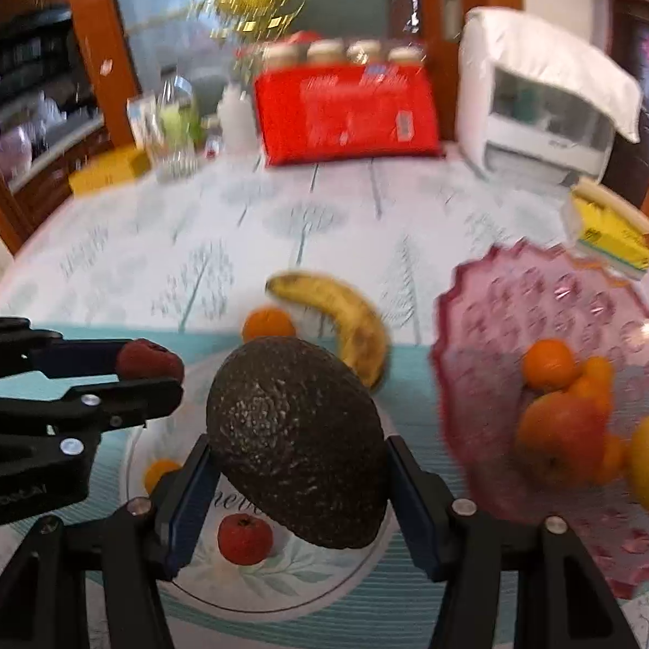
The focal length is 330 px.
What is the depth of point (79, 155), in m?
1.17
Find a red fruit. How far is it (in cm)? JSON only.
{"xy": [243, 535], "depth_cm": 16.6}
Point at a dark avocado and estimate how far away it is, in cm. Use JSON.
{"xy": [292, 422], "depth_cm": 9.7}
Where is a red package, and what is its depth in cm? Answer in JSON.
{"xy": [374, 109], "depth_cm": 39.3}
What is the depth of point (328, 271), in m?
0.32
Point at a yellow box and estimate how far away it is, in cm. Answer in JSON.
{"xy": [125, 163], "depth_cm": 49.4}
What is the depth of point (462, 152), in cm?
48.1
